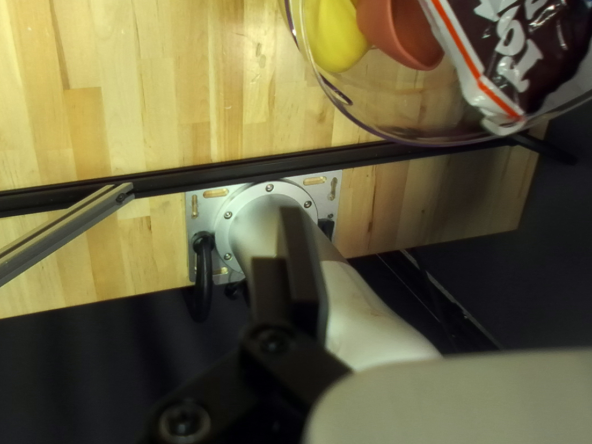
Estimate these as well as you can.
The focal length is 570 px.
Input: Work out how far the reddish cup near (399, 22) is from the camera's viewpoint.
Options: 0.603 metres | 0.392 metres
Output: 0.392 metres
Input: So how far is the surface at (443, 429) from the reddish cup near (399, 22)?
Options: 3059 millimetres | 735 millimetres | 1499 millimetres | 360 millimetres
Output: 360 millimetres
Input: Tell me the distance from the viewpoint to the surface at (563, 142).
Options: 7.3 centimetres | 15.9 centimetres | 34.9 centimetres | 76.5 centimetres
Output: 76.5 centimetres
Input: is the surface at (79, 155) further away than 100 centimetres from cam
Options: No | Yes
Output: No
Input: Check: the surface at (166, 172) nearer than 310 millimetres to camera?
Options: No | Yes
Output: No
